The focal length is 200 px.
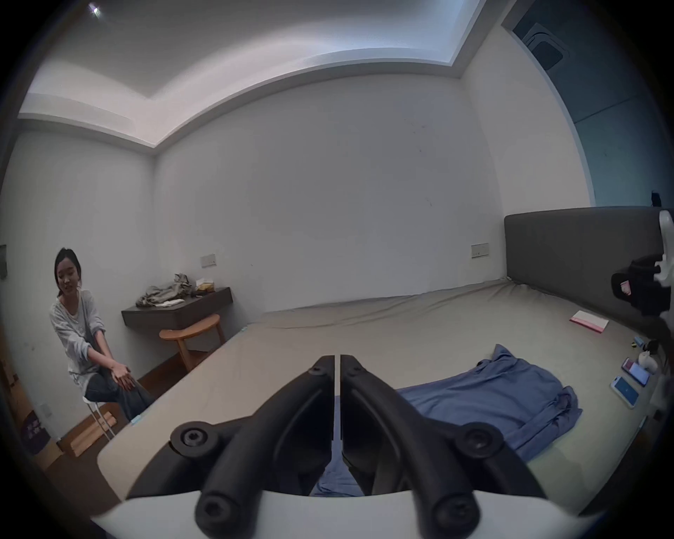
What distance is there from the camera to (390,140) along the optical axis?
48.15 inches

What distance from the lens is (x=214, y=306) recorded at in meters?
1.29

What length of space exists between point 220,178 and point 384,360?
1.75 meters

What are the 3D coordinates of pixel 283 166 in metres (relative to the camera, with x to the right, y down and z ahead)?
(-0.399, -0.777, 1.325)

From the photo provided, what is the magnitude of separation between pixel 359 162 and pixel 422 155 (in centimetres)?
47.1

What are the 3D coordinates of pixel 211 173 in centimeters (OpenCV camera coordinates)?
(-109.2, -84.4, 137.7)

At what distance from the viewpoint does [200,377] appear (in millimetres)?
654

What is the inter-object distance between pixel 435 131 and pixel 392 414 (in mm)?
1740

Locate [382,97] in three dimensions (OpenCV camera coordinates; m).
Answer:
(0.358, -1.370, 1.159)

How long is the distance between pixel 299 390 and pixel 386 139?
157.2 centimetres

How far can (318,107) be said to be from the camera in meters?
1.22

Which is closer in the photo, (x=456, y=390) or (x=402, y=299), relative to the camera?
(x=456, y=390)

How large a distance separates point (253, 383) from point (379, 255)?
1084 mm

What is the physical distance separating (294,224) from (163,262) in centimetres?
152.9

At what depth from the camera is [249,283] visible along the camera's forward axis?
149.1 centimetres

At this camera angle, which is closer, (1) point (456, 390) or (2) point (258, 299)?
(1) point (456, 390)

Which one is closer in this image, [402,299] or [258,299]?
[402,299]

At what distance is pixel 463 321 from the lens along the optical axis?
0.83 m

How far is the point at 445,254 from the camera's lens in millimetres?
1310

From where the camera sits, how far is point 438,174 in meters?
1.23

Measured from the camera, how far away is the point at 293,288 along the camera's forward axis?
4.785 feet
